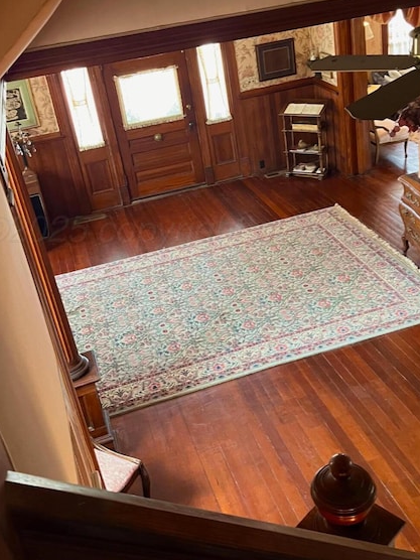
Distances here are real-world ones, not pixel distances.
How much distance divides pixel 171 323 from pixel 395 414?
207 centimetres

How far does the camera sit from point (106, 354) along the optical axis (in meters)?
5.02

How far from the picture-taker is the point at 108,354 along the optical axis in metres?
5.01

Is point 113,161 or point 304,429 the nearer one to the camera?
point 304,429

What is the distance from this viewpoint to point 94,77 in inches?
279

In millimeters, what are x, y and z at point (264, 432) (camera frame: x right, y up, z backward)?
(351, -973, -3991)

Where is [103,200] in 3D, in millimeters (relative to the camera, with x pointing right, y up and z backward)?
(-1349, 1006, -7745)

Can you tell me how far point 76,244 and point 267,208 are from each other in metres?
2.24

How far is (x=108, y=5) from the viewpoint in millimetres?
2259

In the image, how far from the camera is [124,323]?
5370 mm

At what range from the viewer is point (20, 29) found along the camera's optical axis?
167 centimetres

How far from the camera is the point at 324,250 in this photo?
19.5ft

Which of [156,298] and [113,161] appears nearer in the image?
[156,298]

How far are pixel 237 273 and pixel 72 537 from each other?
204 inches

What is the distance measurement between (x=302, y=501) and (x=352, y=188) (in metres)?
4.49

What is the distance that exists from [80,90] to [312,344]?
4354 millimetres

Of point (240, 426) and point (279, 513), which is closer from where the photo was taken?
point (279, 513)

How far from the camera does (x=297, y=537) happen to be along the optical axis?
821mm

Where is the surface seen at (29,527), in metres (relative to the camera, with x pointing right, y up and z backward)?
(-0.17, -0.24, -0.62)

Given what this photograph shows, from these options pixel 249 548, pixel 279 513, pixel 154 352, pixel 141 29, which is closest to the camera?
pixel 249 548

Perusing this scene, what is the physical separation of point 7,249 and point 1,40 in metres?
0.65

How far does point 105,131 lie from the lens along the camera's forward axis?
7.42 meters

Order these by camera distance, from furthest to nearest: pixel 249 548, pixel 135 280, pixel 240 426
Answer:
pixel 135 280
pixel 240 426
pixel 249 548
